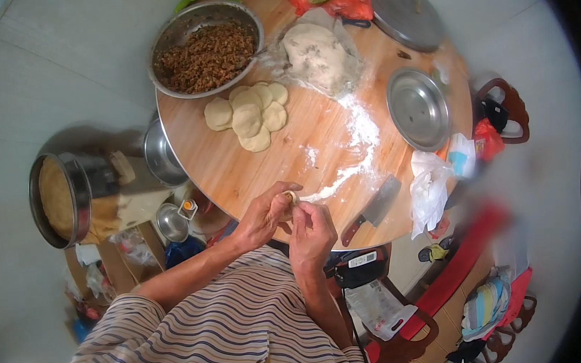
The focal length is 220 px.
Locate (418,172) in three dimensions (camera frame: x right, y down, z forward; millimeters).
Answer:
(456, -31, 679)

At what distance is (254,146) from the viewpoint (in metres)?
0.650

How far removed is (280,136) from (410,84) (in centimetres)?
51.4

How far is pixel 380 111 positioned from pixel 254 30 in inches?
19.50

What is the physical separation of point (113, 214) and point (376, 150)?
40.72 inches

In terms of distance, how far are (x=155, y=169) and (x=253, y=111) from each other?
0.744 metres

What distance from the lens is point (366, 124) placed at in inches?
26.86

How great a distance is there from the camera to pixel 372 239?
0.705 m

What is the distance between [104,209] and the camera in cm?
62.0

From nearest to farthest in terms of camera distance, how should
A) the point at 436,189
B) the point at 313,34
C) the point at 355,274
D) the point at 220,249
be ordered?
the point at 220,249 < the point at 313,34 < the point at 436,189 < the point at 355,274

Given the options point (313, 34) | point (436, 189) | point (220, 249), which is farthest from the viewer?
point (436, 189)

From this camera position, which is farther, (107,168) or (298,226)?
(107,168)

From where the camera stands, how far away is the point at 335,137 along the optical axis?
678 mm

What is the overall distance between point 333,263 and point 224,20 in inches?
45.01

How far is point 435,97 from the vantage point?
0.657 m

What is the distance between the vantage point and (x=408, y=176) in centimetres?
70.5

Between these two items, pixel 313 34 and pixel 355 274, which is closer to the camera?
pixel 313 34

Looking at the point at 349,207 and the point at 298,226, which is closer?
the point at 298,226

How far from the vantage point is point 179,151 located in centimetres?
64.6

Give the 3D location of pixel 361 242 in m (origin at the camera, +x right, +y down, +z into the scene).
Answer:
(0.246, 0.202, 0.698)

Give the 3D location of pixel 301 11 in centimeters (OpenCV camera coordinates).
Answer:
(6.3, -63.1, 63.6)

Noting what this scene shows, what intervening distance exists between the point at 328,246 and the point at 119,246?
1.485 metres

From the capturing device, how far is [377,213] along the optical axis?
27.49 inches
